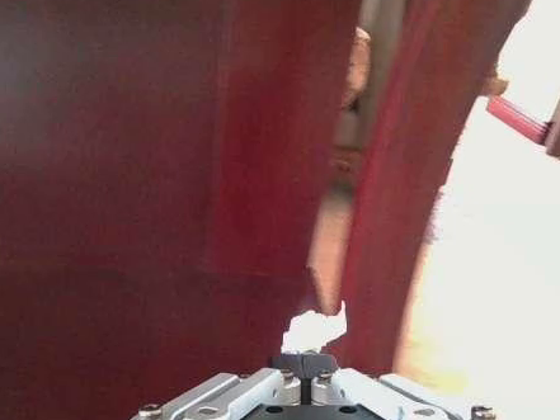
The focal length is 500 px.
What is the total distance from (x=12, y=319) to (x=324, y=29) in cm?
62.1

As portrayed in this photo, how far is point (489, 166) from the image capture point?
1.687 metres

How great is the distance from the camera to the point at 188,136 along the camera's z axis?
760 millimetres

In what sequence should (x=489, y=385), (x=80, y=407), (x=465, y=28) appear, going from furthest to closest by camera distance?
1. (x=489, y=385)
2. (x=80, y=407)
3. (x=465, y=28)

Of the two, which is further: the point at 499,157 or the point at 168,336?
the point at 499,157

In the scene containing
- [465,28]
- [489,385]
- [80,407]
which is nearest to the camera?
[465,28]

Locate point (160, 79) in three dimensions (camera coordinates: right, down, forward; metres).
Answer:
(-0.169, -0.185, 0.717)

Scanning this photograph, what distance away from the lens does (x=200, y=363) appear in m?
0.699

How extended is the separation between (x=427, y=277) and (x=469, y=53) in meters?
0.765

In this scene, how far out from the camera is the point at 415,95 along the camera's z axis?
385mm

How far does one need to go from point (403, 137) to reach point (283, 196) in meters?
0.432

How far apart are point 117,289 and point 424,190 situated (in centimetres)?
56.1

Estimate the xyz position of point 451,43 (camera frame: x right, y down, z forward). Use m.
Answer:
(0.121, -0.117, 0.359)

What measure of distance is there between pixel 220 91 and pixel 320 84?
0.482 ft

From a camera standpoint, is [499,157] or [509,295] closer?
[509,295]

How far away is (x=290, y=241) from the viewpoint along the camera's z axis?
2.842 ft

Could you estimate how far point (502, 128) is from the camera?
81.72 inches

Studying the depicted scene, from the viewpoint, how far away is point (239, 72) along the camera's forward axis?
72.4 centimetres

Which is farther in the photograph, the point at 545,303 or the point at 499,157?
the point at 499,157

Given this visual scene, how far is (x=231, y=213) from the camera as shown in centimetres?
82.8

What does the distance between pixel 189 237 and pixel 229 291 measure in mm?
113

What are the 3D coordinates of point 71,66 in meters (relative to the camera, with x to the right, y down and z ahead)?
(-0.287, -0.197, 0.694)

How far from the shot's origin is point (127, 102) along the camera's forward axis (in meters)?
0.725
